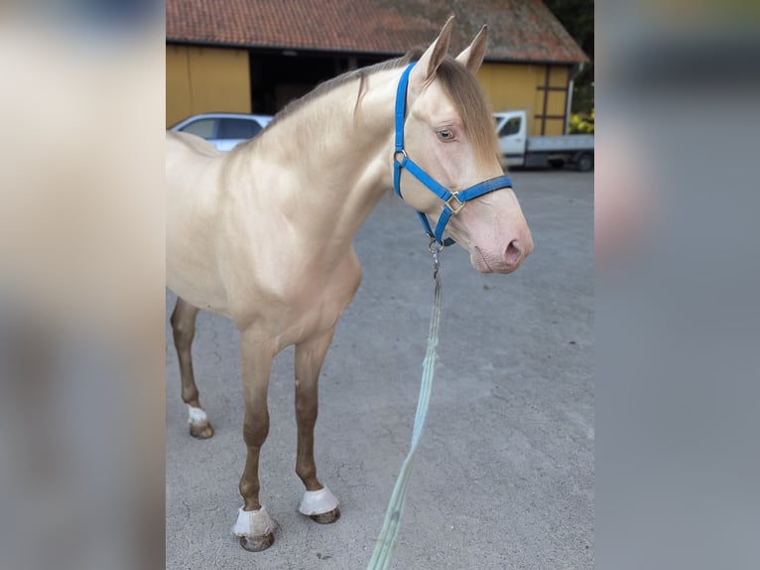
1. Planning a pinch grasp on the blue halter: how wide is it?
The blue halter: about 0.29 meters.
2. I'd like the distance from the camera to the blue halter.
1.94 meters, roughly.
